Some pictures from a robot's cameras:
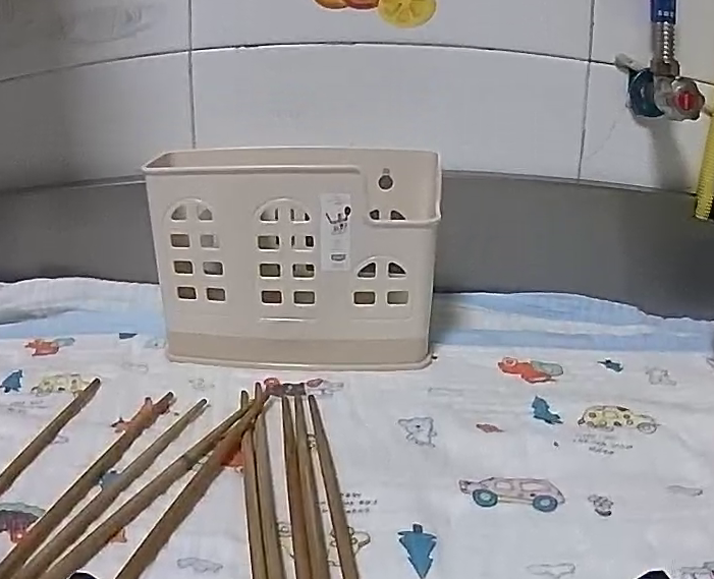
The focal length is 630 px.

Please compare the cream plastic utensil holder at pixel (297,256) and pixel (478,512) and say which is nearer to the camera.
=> pixel (478,512)
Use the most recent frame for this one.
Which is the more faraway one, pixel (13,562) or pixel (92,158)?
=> pixel (92,158)
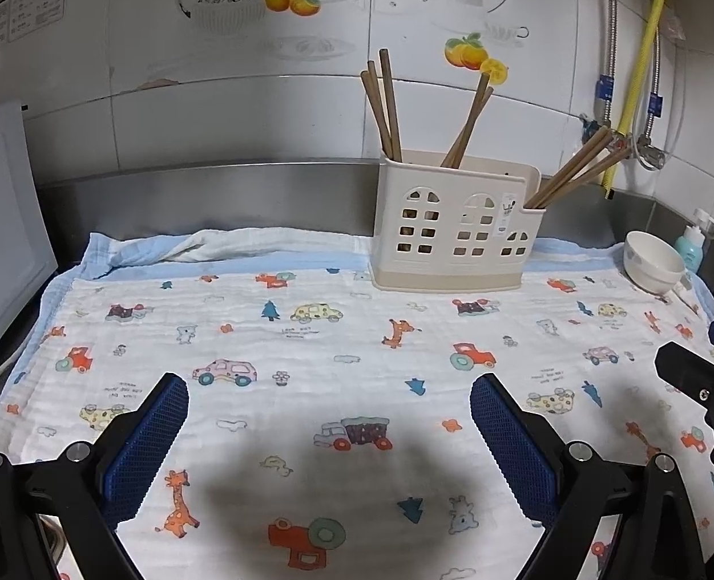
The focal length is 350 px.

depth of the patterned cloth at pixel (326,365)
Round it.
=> 11 in
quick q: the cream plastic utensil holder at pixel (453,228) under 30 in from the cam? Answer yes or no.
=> yes
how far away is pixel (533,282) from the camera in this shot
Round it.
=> 17 in
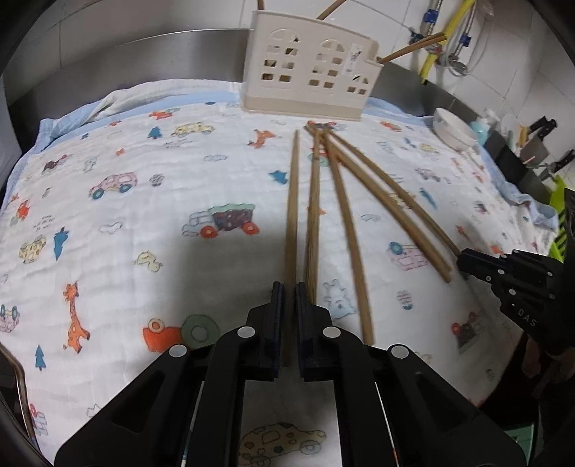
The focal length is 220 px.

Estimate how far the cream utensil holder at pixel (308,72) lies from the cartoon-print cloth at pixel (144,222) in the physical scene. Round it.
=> 10 in
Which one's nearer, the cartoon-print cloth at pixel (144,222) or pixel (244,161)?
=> the cartoon-print cloth at pixel (144,222)
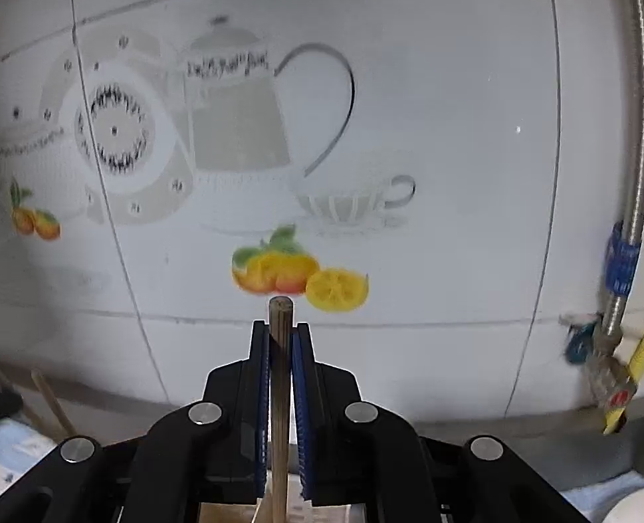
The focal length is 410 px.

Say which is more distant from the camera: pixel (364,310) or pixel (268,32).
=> pixel (364,310)
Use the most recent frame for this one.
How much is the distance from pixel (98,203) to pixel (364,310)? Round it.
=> 9 in
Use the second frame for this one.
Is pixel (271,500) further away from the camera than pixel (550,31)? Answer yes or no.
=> no
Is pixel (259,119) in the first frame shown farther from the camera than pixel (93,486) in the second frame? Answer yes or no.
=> yes
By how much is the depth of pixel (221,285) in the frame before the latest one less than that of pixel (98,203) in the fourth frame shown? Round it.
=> 6 in
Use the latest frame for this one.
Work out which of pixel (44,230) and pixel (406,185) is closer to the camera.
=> pixel (406,185)
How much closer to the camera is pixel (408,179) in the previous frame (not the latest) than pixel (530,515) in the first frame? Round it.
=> 2 in
